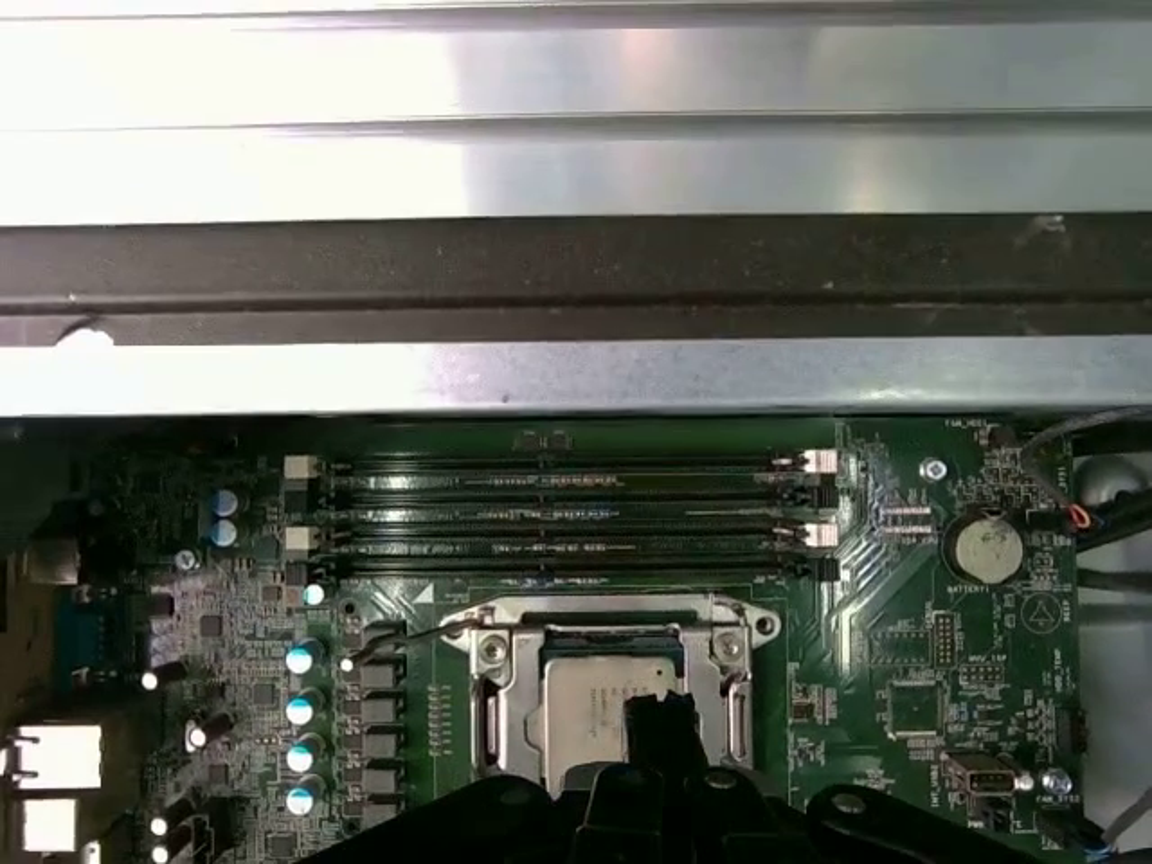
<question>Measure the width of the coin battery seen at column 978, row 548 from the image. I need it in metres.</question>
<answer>about 0.023 m</answer>
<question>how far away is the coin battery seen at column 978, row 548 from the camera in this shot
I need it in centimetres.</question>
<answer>about 21.0 cm</answer>
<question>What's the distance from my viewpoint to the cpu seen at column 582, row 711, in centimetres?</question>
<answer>about 20.8 cm</answer>
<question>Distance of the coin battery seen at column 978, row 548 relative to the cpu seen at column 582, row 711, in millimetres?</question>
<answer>about 127 mm</answer>
